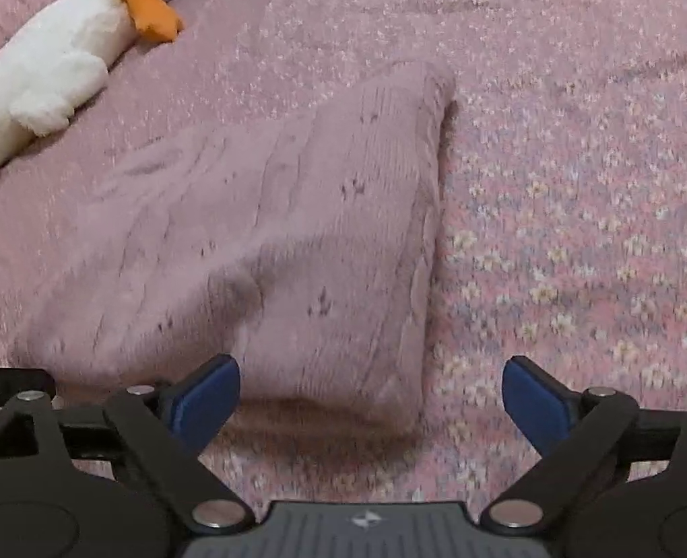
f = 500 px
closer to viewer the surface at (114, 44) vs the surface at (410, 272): the surface at (410, 272)
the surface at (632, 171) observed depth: 26.2 cm
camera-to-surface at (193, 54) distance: 72.0 cm
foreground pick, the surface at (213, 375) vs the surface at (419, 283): the surface at (213, 375)
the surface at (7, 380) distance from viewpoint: 20.0 cm
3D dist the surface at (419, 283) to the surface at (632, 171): 16.6 cm
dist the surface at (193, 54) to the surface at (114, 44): 26.2 cm
